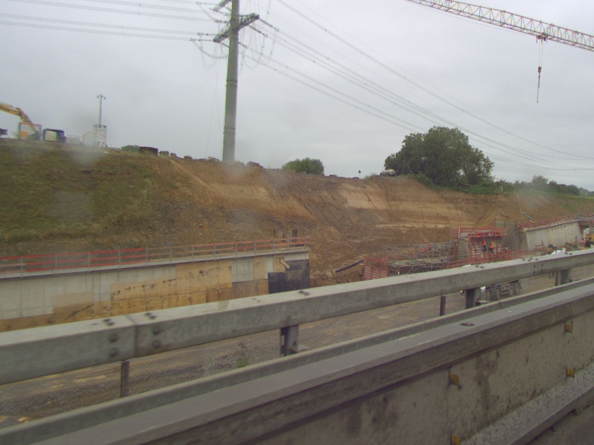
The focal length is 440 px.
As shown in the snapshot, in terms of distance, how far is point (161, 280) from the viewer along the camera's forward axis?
37432 millimetres

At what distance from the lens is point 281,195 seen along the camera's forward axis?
68541mm

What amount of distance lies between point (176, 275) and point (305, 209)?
108ft

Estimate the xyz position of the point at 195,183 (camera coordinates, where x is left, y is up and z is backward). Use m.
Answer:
(11.20, 4.25, -50.30)

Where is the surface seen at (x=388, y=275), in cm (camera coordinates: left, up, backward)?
(-1263, -694, -5982)

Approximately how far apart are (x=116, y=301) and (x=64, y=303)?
3479 millimetres

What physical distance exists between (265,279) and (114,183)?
57.9ft

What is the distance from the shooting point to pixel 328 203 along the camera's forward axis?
255 feet

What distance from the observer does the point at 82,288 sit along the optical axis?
1351 inches

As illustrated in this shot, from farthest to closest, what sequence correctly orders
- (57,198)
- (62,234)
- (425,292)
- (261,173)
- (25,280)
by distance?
(261,173)
(425,292)
(57,198)
(62,234)
(25,280)

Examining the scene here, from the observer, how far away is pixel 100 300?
114 ft

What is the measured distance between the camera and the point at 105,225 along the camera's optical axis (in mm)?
40024

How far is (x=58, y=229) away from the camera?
3785cm

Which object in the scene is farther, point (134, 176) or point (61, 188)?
point (134, 176)

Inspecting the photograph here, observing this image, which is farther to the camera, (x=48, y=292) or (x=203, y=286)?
(x=203, y=286)

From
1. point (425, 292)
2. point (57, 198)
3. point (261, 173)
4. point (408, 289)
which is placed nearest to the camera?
point (57, 198)

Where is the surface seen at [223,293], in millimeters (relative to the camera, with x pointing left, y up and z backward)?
(6447, -6062, -40202)

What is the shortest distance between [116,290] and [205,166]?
32019mm

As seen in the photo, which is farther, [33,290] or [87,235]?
[87,235]

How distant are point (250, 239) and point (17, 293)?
1972 centimetres

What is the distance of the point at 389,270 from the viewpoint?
165 feet

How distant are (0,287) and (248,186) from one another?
38.5m

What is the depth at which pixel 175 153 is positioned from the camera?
6320 cm
